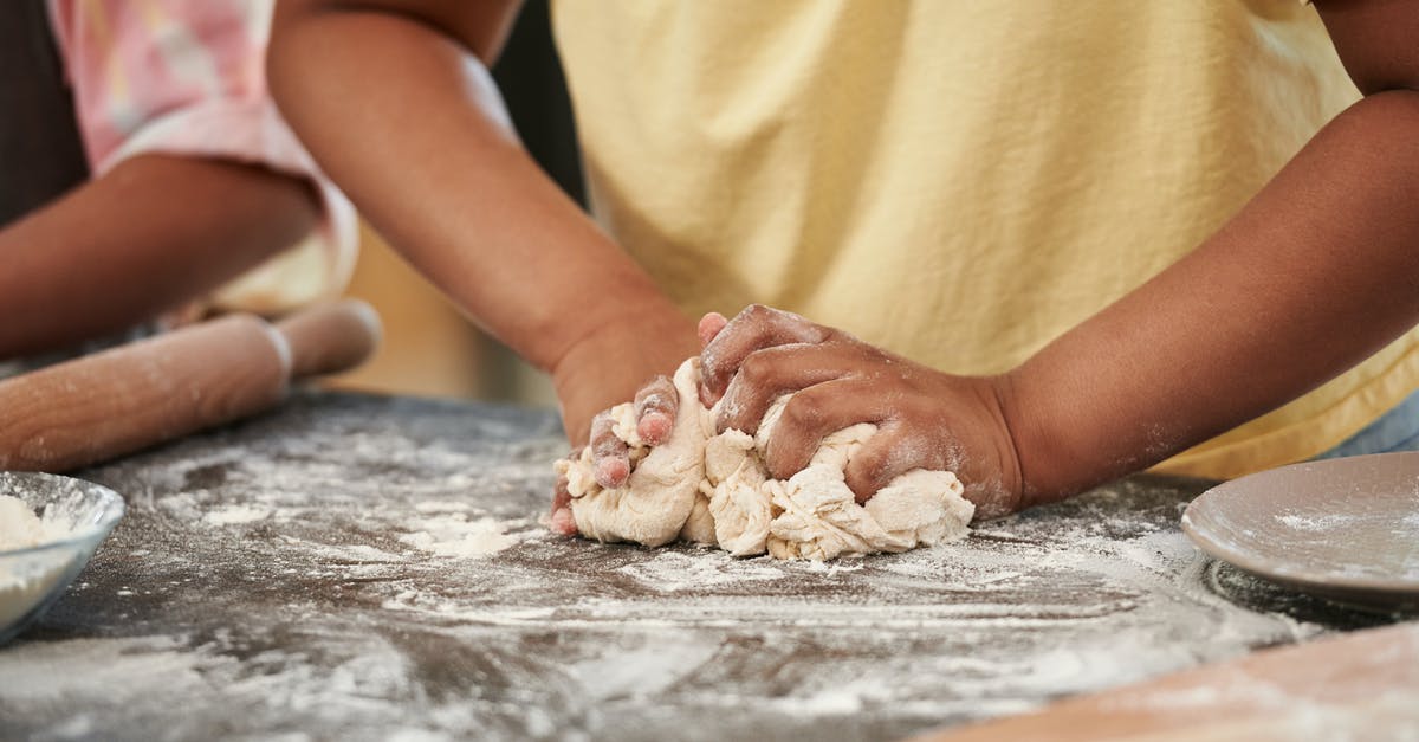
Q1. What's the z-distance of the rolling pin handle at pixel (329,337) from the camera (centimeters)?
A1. 112.9

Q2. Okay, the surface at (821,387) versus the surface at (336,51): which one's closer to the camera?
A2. surface at (821,387)

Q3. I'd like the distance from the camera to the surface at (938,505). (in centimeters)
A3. 75.9

